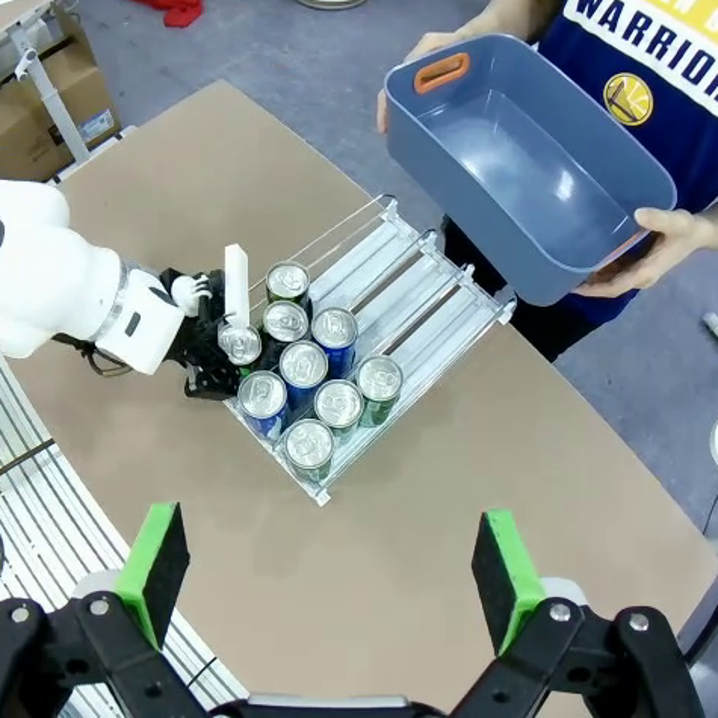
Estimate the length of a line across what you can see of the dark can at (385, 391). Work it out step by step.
Physical size ≈ 4.0 cm
Endpoints: (362, 391), (399, 391)
Apparent size = 399 − 362 = 37 px
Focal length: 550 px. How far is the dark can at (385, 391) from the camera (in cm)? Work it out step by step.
Distance from the camera = focal length × physical size / apparent size = 550 × 4.0 / 37 = 59.5 cm
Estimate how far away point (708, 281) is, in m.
1.811
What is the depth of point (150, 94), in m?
2.025
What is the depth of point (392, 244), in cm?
78.5
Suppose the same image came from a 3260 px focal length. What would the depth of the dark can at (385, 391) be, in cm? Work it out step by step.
Distance from the camera = focal length × physical size / apparent size = 3260 × 4.0 / 37 = 352.4 cm
